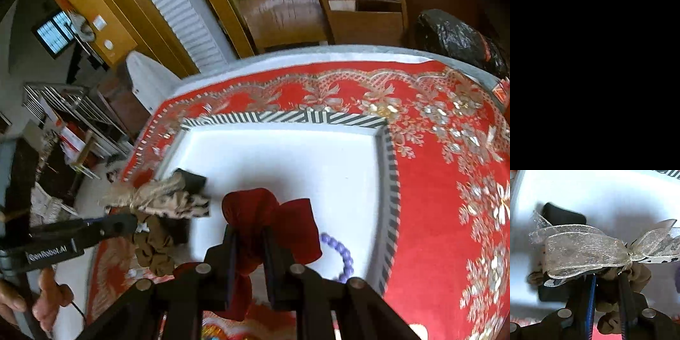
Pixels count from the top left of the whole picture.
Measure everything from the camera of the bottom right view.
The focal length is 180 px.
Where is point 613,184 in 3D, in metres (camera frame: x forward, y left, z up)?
(0.252, -0.026, 0.105)

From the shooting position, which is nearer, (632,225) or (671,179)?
(632,225)

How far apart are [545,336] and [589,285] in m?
0.044

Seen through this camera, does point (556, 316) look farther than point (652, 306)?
No

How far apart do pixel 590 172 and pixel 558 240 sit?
0.178 m

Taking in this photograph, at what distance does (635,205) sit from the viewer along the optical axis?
0.834 ft

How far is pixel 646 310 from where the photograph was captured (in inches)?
3.24

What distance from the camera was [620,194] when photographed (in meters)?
0.251

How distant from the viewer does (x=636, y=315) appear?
3.21 inches

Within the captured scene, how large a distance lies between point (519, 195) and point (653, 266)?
0.670 feet

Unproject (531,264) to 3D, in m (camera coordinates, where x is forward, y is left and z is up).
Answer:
(0.201, 0.074, -0.012)

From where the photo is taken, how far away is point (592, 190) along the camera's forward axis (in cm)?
24.1

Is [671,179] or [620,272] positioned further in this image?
[671,179]

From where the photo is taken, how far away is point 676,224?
269 mm

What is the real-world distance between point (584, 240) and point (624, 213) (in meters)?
0.153

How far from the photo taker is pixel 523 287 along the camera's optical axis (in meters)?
0.193

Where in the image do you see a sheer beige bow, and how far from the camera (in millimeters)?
(590,250), 110 millimeters

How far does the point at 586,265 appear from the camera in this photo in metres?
0.106
